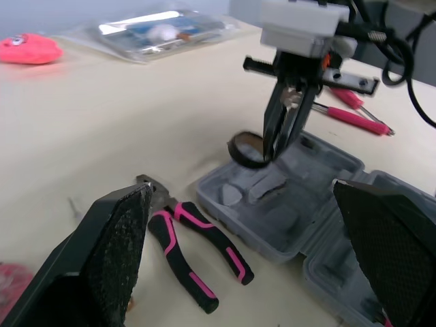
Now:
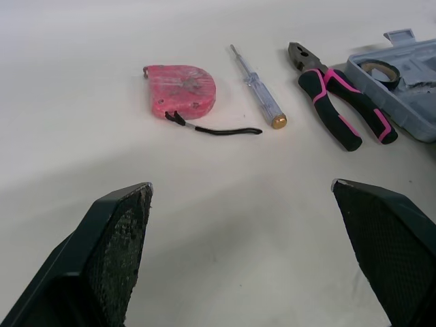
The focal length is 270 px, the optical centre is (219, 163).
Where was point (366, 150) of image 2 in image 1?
[227, 303]
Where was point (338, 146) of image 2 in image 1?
[196, 310]
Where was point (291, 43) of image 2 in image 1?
[138, 177]
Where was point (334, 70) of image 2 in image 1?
[182, 204]
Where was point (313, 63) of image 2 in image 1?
[161, 199]
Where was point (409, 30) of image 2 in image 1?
[247, 131]
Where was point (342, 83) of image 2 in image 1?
[192, 220]
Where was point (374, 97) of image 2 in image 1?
[227, 224]
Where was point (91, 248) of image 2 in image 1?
on the gripper
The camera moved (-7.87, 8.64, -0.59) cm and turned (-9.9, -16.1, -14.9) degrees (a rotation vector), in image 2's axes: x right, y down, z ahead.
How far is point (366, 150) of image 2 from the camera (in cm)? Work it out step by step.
Same point in image 1: (227, 303)
Lens distortion: small
Corrected for the turn = (227, 303) rotated by (9.9, 16.1, 14.9) degrees = (272, 259)
Parallax in y = 259 - 150 = 109 px
Pixels from centre = 259 - 163 = 96 px
Depth = (focal length * move down - pixels from centre * move ahead) / parallax = (270 * 8.64 - 96 * (-0.59)) / 109 = (2332.8 - (-56.64)) / 109 = 2389.44 / 109 = 21.9 cm
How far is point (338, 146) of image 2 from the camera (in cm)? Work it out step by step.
Same point in image 1: (196, 310)
Lens distortion: small
Corrected for the turn = (196, 310) rotated by (9.9, 16.1, 14.9) degrees = (242, 254)
Parallax in y = 254 - 146 = 108 px
Pixels from centre = 254 - 163 = 91 px
Depth = (focal length * move down - pixels from centre * move ahead) / parallax = (270 * 8.64 - 91 * (-0.59)) / 108 = (2332.8 - (-53.69)) / 108 = 2386.49 / 108 = 22.1 cm
